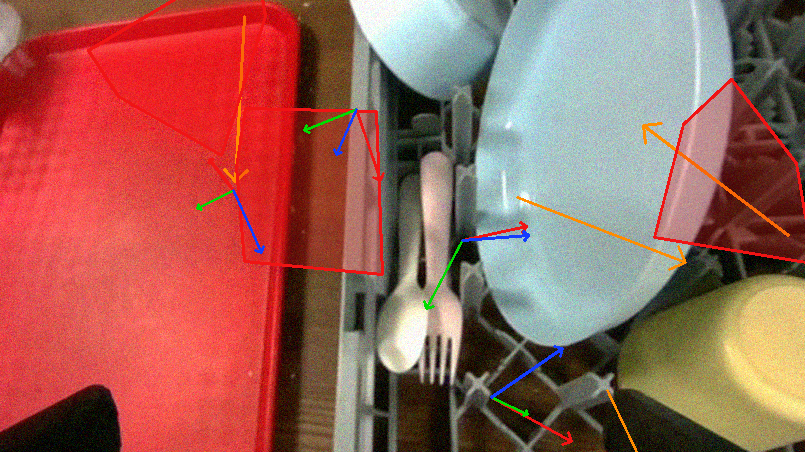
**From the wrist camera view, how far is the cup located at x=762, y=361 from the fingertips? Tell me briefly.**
The cup located at x=762, y=361 lies roughly 17.1 cm from the fingertips.

